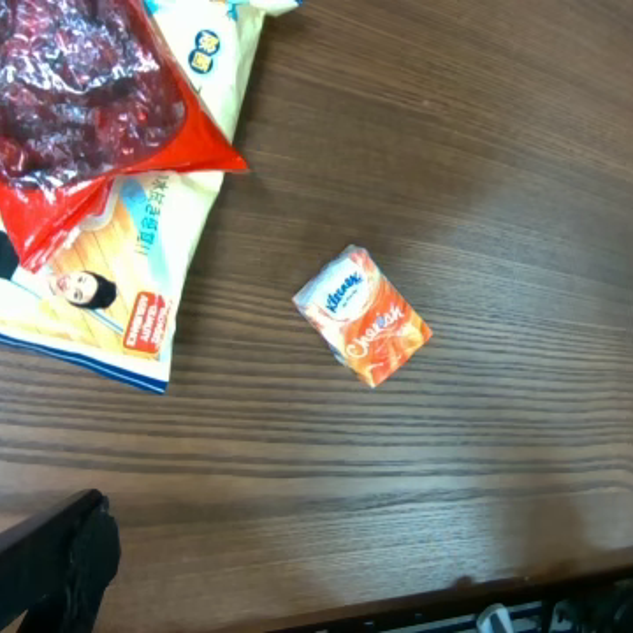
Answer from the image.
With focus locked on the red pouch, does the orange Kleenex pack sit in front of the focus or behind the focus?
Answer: behind the focus
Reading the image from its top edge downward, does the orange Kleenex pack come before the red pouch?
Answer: no
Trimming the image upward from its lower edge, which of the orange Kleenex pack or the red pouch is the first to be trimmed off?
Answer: the orange Kleenex pack
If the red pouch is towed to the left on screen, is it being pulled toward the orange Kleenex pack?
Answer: no
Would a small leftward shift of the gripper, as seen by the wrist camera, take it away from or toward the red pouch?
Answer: toward
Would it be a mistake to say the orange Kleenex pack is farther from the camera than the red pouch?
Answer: no
